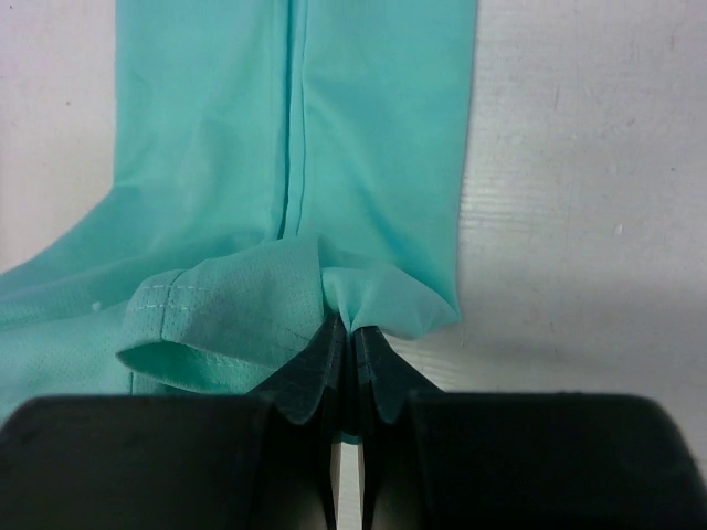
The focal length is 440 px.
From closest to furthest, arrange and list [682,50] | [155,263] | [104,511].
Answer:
[104,511]
[682,50]
[155,263]

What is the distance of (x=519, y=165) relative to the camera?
0.712 ft

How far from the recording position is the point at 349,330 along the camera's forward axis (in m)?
0.133

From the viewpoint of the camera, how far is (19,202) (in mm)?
317

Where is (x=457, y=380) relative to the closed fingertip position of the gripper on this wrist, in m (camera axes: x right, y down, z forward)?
(0.059, 0.043, 0.080)

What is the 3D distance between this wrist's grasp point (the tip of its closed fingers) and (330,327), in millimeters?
22

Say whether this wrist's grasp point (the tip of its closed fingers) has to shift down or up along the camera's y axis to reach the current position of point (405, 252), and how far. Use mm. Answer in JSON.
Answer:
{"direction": "up", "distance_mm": 25}

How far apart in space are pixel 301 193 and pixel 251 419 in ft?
0.728

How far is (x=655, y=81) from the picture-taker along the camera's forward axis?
19.9 centimetres

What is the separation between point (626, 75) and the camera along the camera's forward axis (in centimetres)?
20.2

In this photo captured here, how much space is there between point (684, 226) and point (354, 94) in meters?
0.174

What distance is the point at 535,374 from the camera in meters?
0.218

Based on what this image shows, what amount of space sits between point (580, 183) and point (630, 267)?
46mm

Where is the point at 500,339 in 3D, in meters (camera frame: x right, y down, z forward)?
(0.077, 0.039, 0.222)

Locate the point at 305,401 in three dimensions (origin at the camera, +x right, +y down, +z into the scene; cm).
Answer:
(-0.8, 2.4, 7.5)

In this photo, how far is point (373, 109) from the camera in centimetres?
23.6

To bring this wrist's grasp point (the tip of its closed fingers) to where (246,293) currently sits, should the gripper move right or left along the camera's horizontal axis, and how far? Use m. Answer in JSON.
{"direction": "left", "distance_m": 0.033}

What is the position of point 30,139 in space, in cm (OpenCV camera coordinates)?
(-23.3, -9.0, 31.2)

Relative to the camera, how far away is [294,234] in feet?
0.820

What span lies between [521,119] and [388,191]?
0.247ft

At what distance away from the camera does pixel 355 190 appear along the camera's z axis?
0.239 m

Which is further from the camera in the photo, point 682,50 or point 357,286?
point 682,50

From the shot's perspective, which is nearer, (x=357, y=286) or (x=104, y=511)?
(x=104, y=511)

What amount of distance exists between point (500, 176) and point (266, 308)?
13.8 centimetres

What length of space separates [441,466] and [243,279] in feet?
0.424

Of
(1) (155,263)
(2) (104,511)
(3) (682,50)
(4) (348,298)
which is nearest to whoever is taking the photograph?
(2) (104,511)

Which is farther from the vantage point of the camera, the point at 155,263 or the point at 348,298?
the point at 155,263
